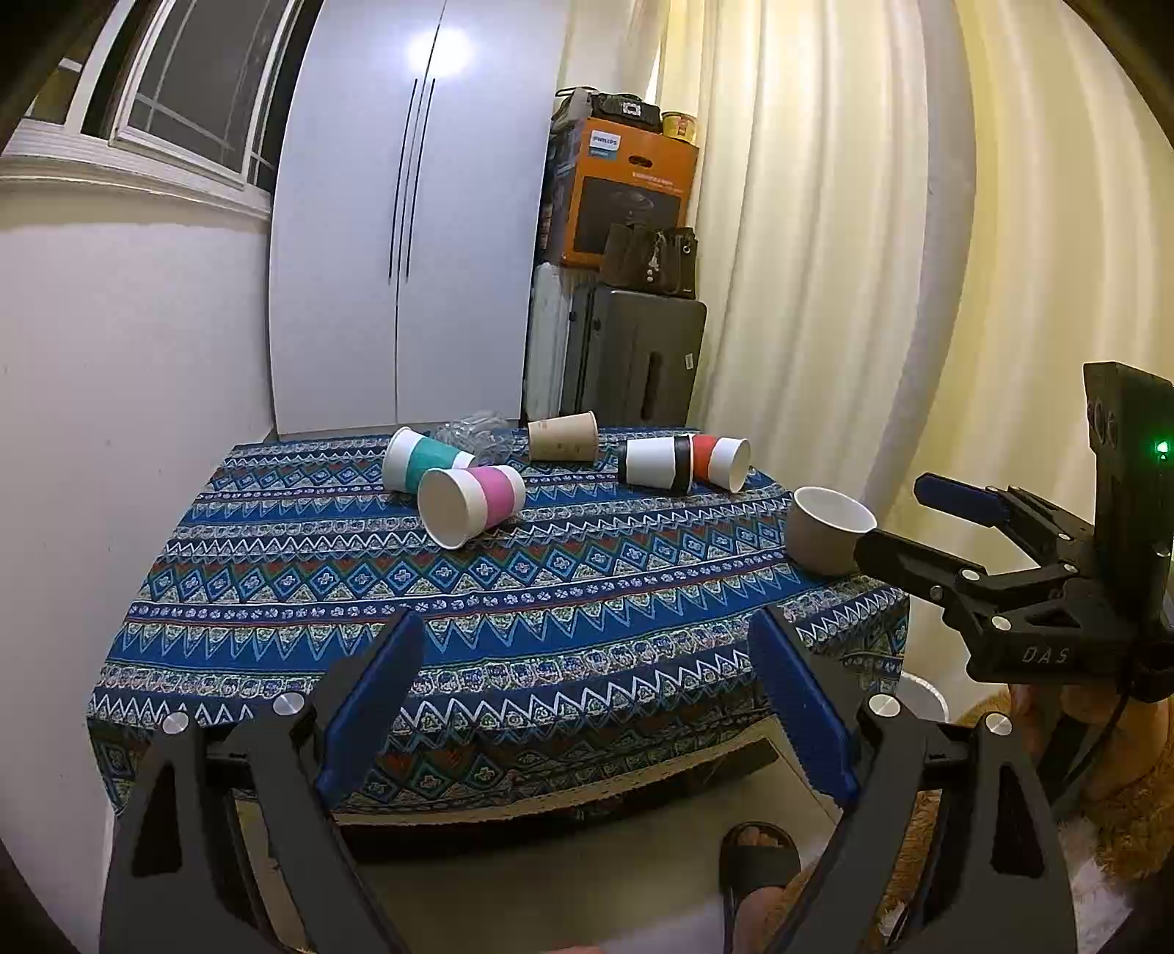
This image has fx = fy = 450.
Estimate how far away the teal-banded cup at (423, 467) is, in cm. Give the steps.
Real span ~ 6.3 cm
Edges: (413, 494), (435, 440)
Apparent span = sqrt((435 - 413)**2 + (494 - 440)**2) = 58 px
Depth = focal length * real span / apparent span = 450 * 6.3 / 58 = 48.9 cm
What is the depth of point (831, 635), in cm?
36.2
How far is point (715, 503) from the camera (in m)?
0.564
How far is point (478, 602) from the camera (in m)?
0.355
